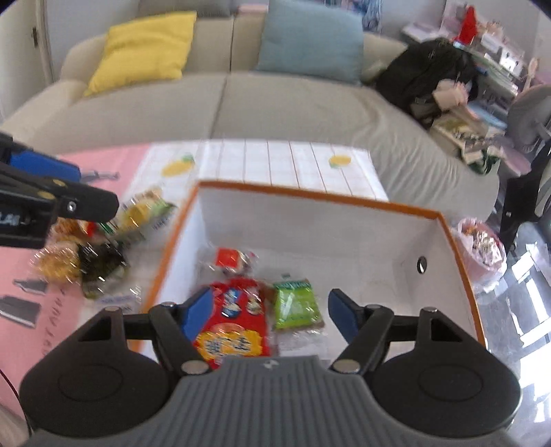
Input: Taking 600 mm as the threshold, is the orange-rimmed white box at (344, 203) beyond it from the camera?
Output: No
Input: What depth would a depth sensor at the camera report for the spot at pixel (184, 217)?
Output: 240 mm
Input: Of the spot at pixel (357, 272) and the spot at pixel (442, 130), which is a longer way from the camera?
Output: The spot at pixel (442, 130)
